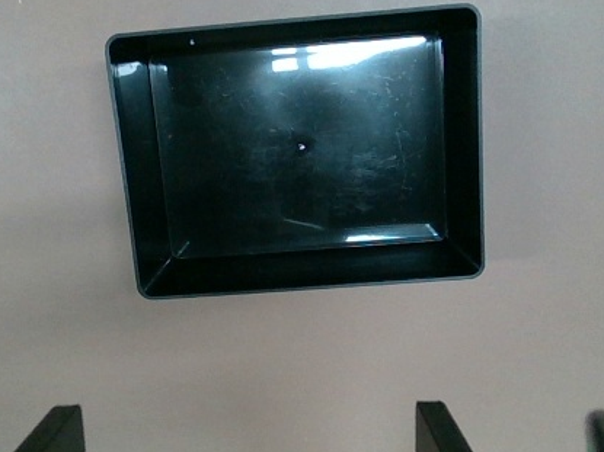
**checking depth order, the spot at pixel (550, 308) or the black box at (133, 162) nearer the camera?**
The black box at (133, 162) is in front.

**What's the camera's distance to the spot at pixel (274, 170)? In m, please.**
The spot at pixel (274, 170) sits about 0.605 m away.

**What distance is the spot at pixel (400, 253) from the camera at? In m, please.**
I'd estimate 0.589 m.

